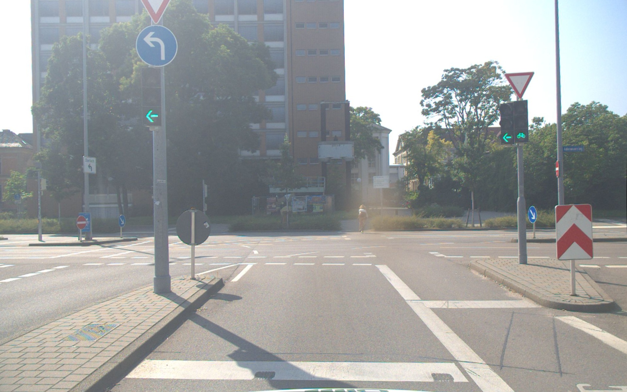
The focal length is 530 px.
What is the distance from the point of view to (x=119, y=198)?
5065 centimetres

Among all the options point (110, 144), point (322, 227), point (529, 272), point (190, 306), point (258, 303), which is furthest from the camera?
point (110, 144)

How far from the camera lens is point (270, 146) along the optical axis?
242ft

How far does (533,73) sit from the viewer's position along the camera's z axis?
1061 cm

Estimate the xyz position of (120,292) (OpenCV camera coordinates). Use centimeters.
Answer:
(-326, 155, 867)

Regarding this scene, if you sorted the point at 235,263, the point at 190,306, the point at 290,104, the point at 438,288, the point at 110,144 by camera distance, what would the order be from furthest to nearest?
the point at 290,104
the point at 110,144
the point at 235,263
the point at 438,288
the point at 190,306

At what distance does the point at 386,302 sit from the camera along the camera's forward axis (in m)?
7.72

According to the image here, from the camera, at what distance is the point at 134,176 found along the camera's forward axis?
45.5 m

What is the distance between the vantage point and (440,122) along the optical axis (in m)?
65.3

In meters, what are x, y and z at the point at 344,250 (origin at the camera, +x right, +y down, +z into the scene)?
(0.79, 1.68, 16.29)

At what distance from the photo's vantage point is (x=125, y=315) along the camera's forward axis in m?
6.46

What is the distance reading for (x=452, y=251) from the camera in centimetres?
1484

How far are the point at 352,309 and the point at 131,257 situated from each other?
10239mm

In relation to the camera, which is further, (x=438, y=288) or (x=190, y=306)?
(x=438, y=288)

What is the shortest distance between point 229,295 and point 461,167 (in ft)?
87.3

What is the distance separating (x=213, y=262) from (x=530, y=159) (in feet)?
104

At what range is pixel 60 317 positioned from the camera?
6.87m

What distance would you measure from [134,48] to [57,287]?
469cm

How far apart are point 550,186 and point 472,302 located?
44926mm

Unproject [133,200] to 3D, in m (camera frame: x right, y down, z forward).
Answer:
(-21.19, 0.86, 60.37)

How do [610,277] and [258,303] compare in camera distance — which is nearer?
[258,303]

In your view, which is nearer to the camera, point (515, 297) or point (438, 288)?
point (515, 297)

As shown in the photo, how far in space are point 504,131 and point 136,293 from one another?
7596mm
